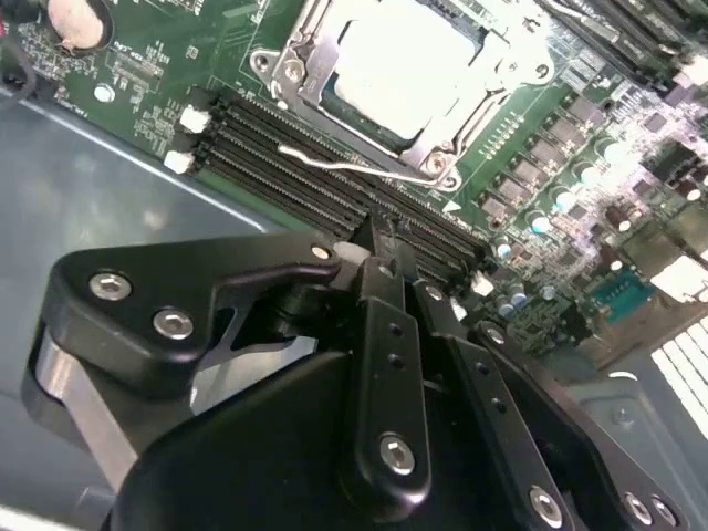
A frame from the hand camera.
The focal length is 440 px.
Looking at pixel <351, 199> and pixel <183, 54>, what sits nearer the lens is pixel <183, 54>.
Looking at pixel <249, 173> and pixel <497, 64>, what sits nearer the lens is pixel <497, 64>.
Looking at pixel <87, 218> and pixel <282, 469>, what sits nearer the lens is pixel <282, 469>.
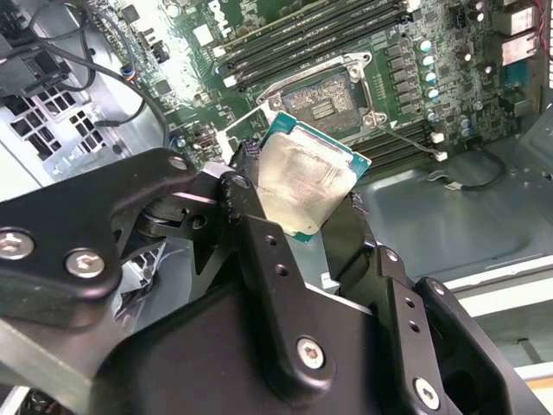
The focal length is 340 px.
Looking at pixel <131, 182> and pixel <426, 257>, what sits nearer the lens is pixel <131, 182>.
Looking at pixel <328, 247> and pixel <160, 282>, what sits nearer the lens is pixel <328, 247>.
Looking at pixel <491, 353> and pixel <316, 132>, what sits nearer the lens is pixel <491, 353>.
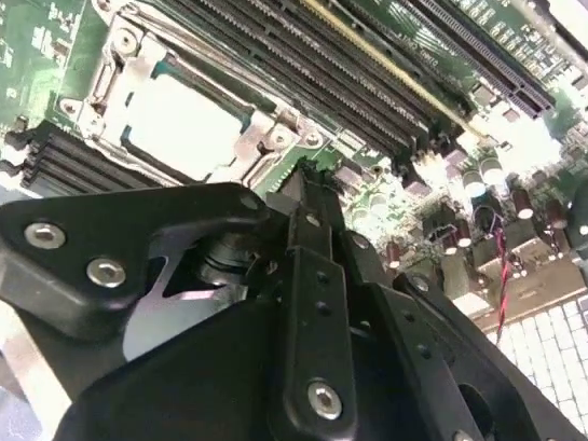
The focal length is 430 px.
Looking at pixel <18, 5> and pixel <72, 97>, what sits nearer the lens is pixel <18, 5>.
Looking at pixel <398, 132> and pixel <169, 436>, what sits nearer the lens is pixel <169, 436>.
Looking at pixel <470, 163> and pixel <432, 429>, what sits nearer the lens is pixel <432, 429>.
